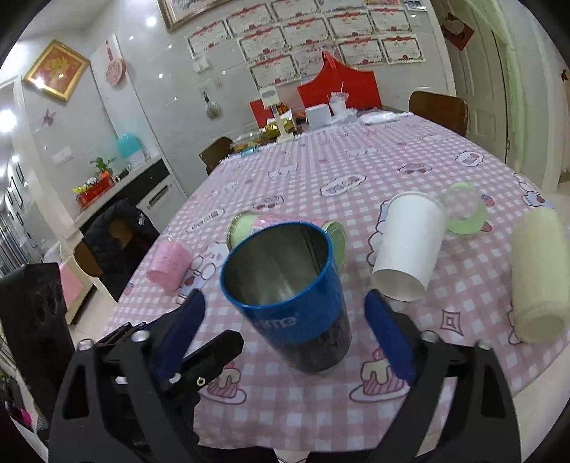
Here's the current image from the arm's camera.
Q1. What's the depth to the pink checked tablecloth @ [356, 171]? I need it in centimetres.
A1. 41.6

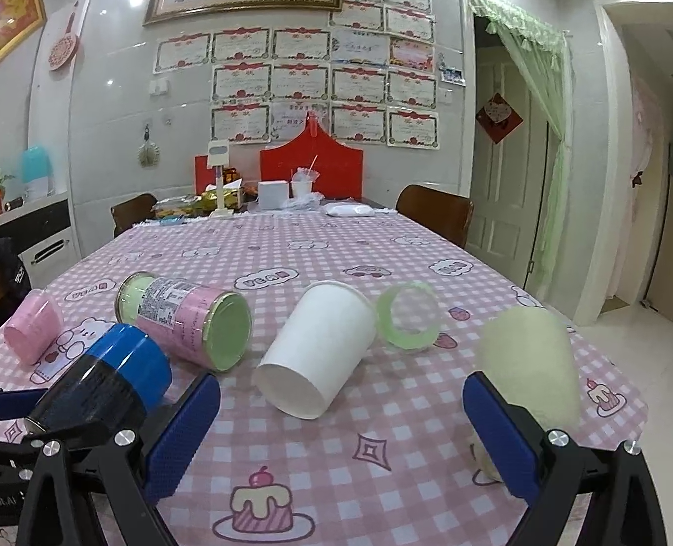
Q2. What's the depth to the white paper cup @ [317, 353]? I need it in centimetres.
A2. 18.5

